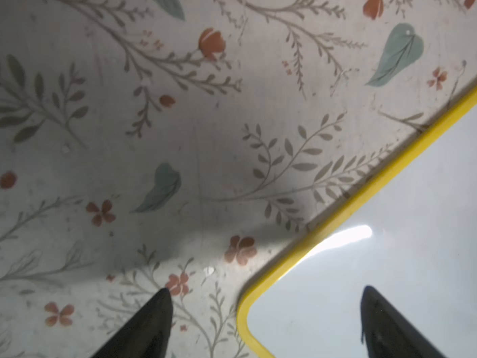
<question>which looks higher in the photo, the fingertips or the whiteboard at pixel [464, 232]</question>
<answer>The whiteboard at pixel [464, 232].</answer>
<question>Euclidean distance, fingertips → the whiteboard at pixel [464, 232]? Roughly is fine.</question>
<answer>~13 centimeters.</answer>
